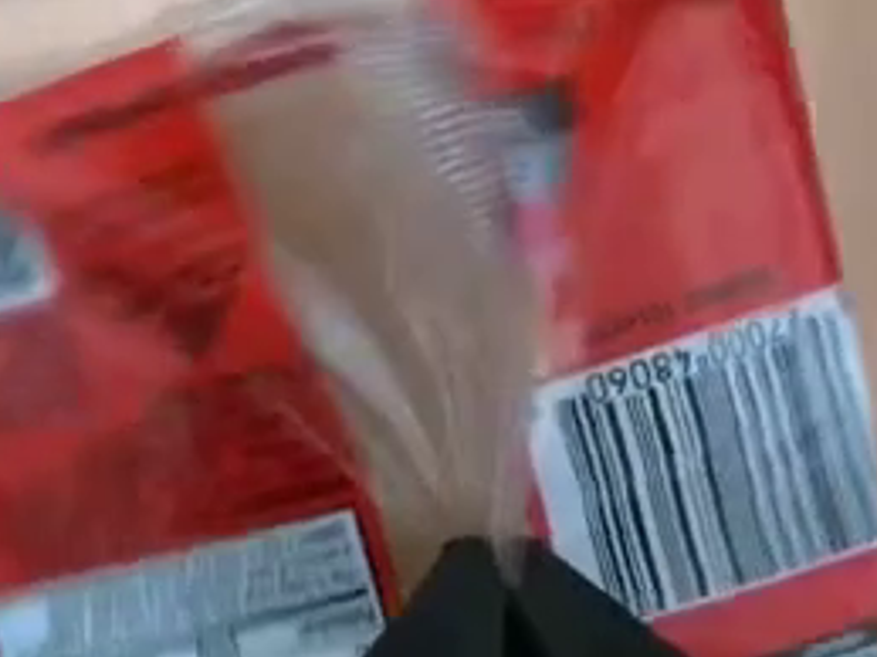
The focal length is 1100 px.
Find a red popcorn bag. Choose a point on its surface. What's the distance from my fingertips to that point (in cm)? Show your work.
Where the fingertips would meet: pixel (509, 578), depth ≈ 10.9 cm
Red popcorn bag: pixel (699, 418), depth ≈ 12.2 cm
Forward = object depth - fingertip depth = 12.2 - 10.9 = 1.3 cm
Right of the fingertips ≈ 2.2 cm
Down from the fingertips ≈ -1.6 cm
Straight-line distance = √(forward² + right² + down²) = √(1.3² + 2.2² + (-1.6)²) = 3.0 cm
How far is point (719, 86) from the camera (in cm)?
11.8
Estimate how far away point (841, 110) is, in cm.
12.9
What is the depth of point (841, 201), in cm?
13.0
